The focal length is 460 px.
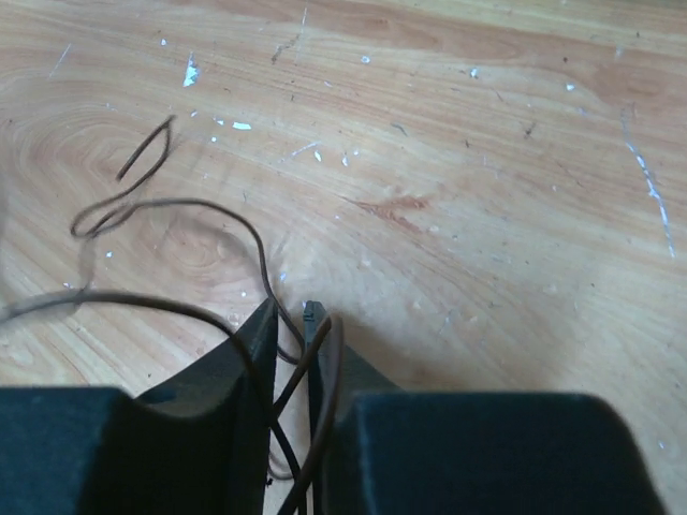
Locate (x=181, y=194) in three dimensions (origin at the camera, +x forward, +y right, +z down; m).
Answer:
(0.184, -0.066, -0.026)

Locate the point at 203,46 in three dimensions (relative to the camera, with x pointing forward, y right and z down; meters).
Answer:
(0.200, -0.063, -0.094)

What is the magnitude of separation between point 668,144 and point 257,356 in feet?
0.407

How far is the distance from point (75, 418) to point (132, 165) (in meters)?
0.189

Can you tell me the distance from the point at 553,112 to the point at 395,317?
79mm

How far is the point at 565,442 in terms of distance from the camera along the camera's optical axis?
33mm

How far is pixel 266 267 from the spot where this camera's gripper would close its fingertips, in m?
0.024

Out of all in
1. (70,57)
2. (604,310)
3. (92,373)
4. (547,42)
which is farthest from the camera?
(70,57)

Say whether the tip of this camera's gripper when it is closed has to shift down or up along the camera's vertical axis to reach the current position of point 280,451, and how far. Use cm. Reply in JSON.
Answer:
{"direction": "down", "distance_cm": 4.4}

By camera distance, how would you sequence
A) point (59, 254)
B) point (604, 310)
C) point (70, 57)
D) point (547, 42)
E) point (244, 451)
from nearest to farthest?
1. point (244, 451)
2. point (604, 310)
3. point (547, 42)
4. point (59, 254)
5. point (70, 57)

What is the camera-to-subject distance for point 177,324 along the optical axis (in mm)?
170

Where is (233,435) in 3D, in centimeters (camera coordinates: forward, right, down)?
(6.7, -1.6, 2.6)

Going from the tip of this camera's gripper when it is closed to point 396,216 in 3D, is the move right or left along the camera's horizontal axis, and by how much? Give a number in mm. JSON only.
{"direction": "right", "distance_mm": 34}

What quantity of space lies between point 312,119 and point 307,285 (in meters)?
0.063

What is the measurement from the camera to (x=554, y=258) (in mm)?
134

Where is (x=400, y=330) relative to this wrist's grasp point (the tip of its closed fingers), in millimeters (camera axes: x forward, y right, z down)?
(-5, 34, 4)

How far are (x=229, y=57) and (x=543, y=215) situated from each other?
0.462 feet

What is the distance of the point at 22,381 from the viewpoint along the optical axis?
19.0 cm

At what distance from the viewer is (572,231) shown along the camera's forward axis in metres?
0.135

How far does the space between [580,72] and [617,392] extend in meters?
0.093

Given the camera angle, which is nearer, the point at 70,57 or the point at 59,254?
the point at 59,254

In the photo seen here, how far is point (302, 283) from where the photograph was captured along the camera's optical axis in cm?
15.8

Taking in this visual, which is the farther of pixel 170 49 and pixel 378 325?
pixel 170 49

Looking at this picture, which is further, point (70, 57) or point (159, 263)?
point (70, 57)

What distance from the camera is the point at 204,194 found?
18.0 cm

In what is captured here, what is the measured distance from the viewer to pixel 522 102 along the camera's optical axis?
14.8 cm

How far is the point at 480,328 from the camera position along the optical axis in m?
0.136
